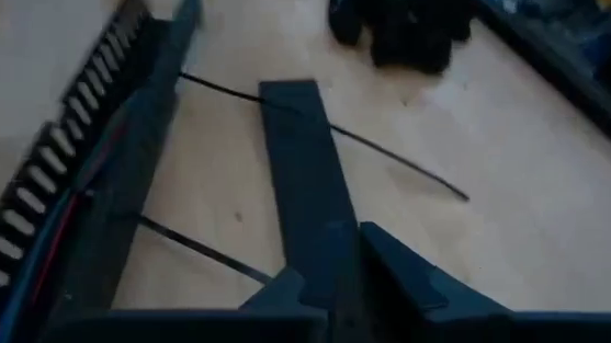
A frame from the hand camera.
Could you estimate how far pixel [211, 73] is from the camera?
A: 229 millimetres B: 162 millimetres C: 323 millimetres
C
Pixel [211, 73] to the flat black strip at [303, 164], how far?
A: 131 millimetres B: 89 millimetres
A
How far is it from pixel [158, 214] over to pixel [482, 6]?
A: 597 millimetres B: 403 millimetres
B
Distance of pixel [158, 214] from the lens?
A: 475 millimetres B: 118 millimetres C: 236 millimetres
C
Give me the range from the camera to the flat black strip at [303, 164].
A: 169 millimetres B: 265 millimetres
B
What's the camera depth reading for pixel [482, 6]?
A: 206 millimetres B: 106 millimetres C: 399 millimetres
C
